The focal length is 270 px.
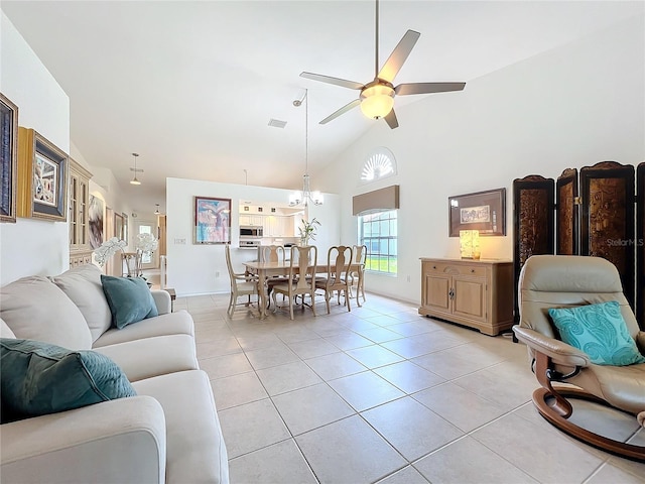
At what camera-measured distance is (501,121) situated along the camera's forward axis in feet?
12.1

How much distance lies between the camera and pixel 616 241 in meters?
2.54

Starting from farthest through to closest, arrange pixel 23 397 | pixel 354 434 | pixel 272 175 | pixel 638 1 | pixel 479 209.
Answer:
pixel 272 175, pixel 479 209, pixel 638 1, pixel 354 434, pixel 23 397

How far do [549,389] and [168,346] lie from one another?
8.04 feet

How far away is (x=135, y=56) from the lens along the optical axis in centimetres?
367

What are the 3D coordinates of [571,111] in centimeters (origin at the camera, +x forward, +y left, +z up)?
(307, -280, 147)

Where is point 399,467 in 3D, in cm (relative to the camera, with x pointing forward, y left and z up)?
(138, -39, -114)

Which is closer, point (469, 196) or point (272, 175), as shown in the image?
point (469, 196)

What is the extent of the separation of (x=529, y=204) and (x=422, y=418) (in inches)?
110

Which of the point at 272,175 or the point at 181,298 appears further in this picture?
the point at 272,175

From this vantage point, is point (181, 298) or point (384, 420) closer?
point (384, 420)

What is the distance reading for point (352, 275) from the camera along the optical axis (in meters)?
5.07

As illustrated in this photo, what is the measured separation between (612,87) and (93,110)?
7.07 m

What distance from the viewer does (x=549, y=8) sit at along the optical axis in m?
2.70

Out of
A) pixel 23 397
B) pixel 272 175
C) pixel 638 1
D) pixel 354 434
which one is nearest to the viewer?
pixel 23 397

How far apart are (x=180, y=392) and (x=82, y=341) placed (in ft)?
2.45

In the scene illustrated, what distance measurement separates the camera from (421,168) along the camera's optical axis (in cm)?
486

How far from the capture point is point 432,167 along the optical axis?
4656mm

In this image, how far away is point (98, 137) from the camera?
5.32m

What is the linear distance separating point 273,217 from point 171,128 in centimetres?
370

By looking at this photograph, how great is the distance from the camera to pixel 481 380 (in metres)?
2.22

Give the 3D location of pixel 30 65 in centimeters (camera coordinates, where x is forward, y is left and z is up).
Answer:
(191, 204, 124)

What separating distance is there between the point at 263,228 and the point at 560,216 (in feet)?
21.6
